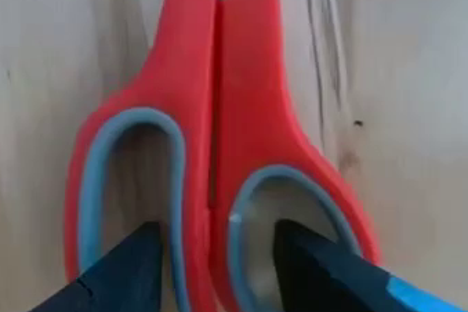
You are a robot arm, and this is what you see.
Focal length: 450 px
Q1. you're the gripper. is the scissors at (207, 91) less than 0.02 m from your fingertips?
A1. No.

